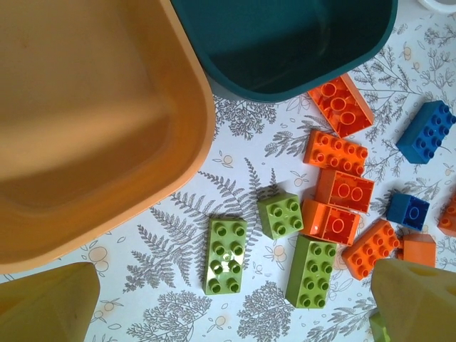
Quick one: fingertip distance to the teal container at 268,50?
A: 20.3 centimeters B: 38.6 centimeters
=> A
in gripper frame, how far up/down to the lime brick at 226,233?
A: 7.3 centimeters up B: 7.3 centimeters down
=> B
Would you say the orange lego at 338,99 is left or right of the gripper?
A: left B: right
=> B
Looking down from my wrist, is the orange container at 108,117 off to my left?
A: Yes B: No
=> A
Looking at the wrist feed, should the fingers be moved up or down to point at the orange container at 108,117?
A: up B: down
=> A
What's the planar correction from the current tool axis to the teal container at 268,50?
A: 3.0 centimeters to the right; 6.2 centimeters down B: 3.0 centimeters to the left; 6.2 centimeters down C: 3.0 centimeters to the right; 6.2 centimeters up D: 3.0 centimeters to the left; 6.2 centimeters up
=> C
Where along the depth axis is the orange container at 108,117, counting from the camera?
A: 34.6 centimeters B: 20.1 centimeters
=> B
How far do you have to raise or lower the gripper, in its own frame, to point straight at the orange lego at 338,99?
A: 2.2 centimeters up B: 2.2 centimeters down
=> A
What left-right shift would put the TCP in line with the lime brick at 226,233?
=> 0.5 centimeters to the left
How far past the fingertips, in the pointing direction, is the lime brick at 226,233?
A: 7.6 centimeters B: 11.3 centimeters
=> B
